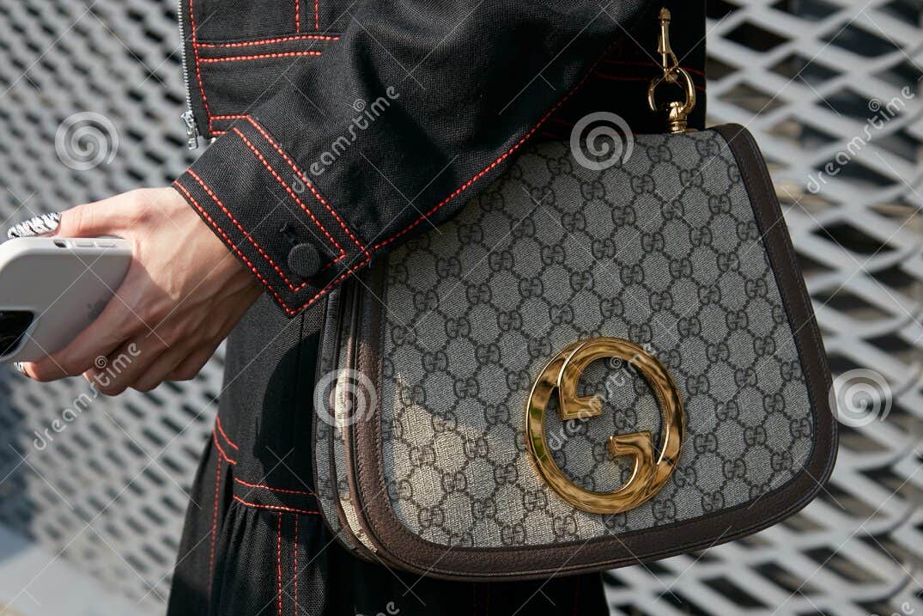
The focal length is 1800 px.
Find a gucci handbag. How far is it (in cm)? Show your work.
Position in the image: (572, 350)
Edge pixels: (379, 559), (759, 152)
Apparent size = sqrt((759 - 379)^2 + (559 - 152)^2) = 557 px
True size ≈ 31.7 cm
Distance from the camera = focal length * true size / apparent size = 1800 * 31.7 / 557 = 102.4 cm
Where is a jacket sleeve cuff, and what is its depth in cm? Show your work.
Position in the image: (271, 216)
Edge pixels: (210, 147), (334, 287)
Apparent size = sqrt((334 - 210)^2 + (287 - 147)^2) = 187 px
True size ≈ 10.2 cm
Distance from the camera = focal length * true size / apparent size = 1800 * 10.2 / 187 = 98.2 cm
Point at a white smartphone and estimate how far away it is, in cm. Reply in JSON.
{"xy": [34, 298], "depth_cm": 94.9}
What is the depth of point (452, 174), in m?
0.988
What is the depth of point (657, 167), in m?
1.050
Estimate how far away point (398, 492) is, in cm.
99.8
